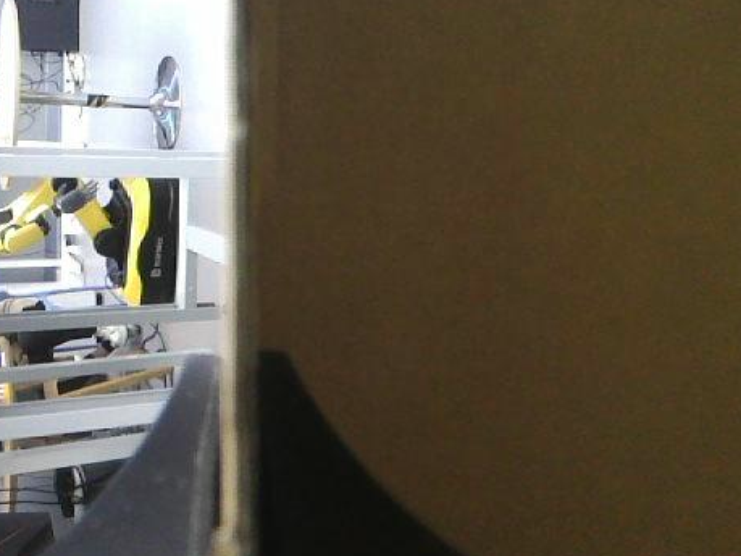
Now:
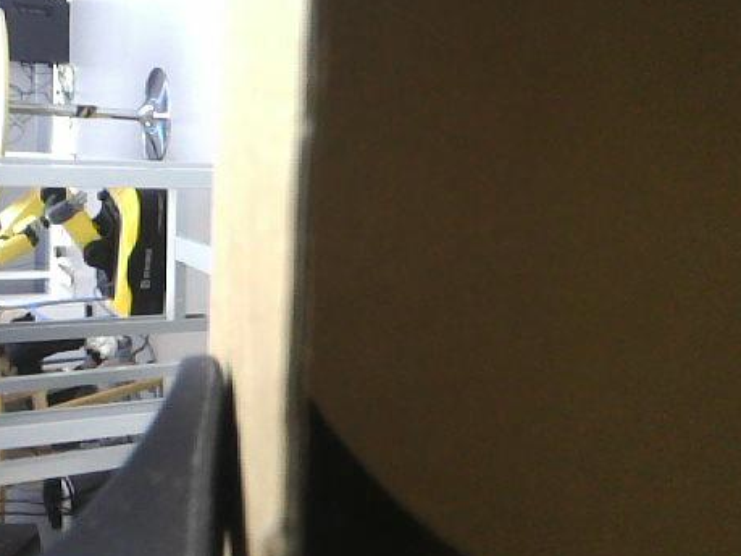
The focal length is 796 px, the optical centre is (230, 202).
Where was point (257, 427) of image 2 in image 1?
moved
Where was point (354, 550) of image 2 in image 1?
on the gripper
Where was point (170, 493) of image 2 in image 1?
on the gripper
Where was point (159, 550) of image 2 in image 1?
on the gripper
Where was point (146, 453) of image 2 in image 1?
on the gripper
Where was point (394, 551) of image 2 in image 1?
on the gripper
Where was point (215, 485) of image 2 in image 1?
on the gripper
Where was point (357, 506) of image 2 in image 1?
on the gripper
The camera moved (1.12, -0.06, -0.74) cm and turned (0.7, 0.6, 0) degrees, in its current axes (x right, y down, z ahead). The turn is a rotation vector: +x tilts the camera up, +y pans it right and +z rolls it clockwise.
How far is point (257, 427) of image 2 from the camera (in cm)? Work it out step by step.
Match in image 1: it moved, so can't triangulate
Depth by eye ≈ 9.1 cm
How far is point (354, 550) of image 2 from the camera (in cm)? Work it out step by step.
Match in image 1: it moves with the camera, so can't triangulate
Depth by eye ≈ 6.9 cm
